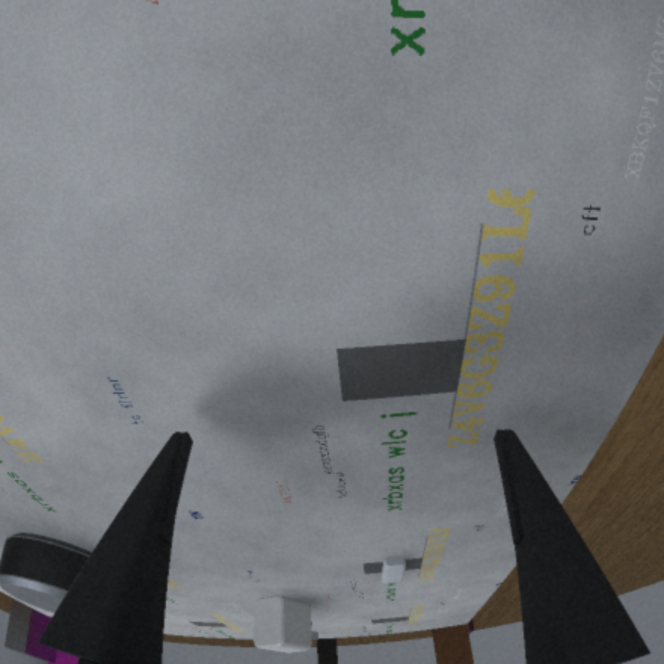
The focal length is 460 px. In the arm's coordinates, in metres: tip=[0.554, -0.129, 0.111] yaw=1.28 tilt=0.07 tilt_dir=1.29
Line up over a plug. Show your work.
Plug: at (393, 569)
Spot straight below the gripper: (337, 404)
Offset right in the image ≈ 0.020 m
Offset up in the image ≈ -0.146 m
Image right, in the arm's axes = (cos(yaw), sin(yaw)) = (cos(1.28), sin(1.28)) = (0.287, 0.958)
Image up, in the arm's axes = (-sin(yaw), cos(yaw)) = (-0.958, 0.287)
Move = offset right × image right + offset up × image up = 0.020 × (0.287, 0.958) + (-0.146) × (-0.958, 0.287) = (0.146, -0.023) m
Goal = tip + move = (0.554, -0.129) + (0.146, -0.023) = (0.700, -0.152) m
Length of the move = √(0.146² + (-0.023)²) = 0.148 m
Lined up to begin with (within 0.02 m)? 0.148 ≥ 0.02, so no
